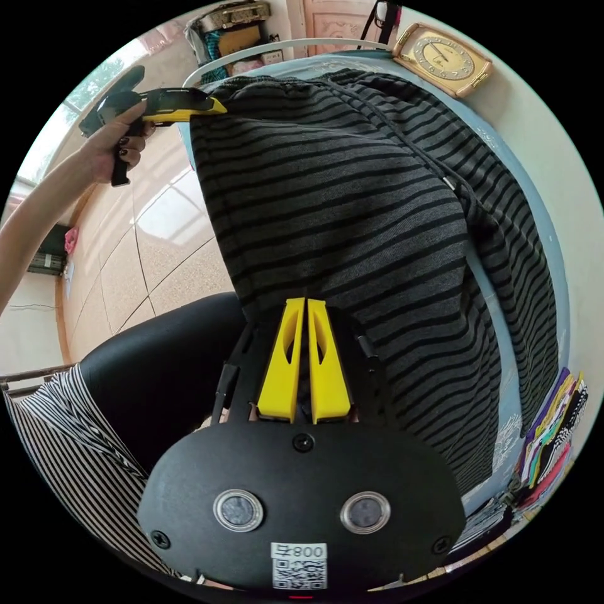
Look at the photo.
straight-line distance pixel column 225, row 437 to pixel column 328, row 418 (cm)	3.7
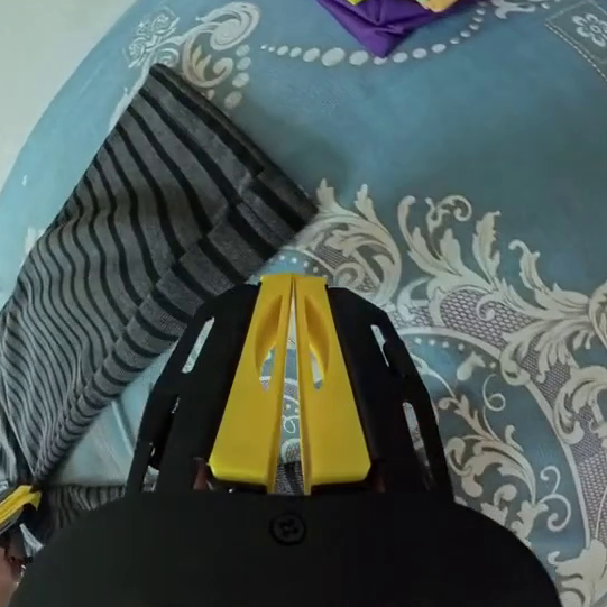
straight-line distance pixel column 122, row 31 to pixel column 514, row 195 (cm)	65.6
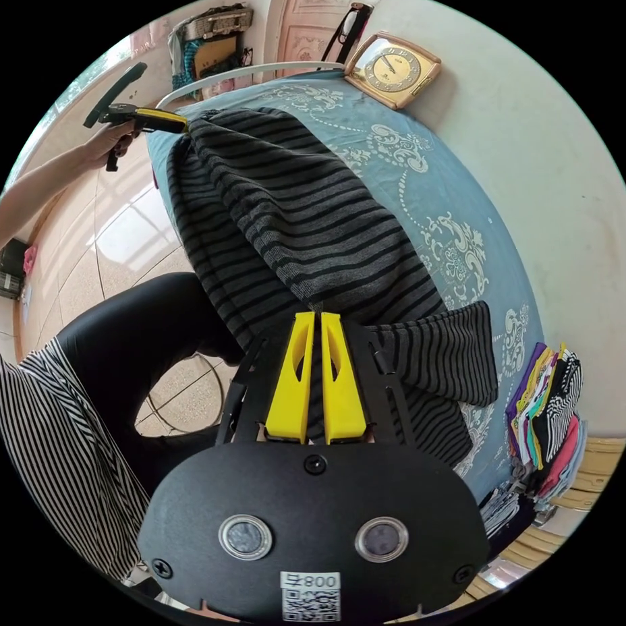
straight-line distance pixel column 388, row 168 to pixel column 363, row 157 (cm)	7.6
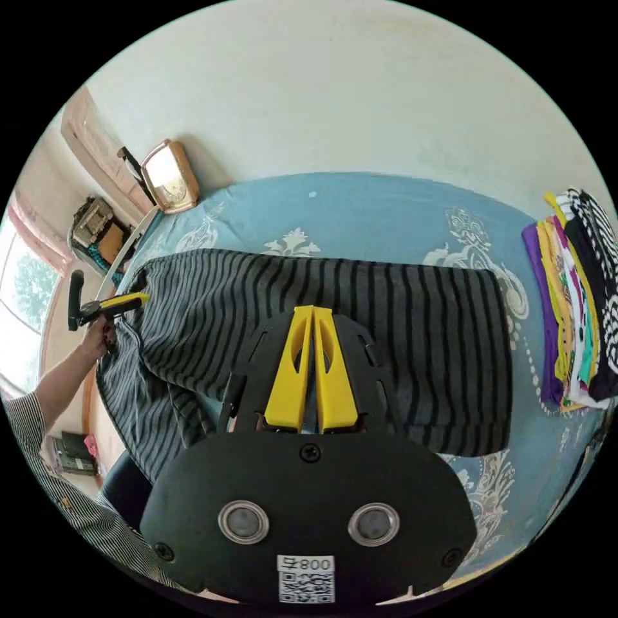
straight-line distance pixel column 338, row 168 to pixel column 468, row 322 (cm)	56.4
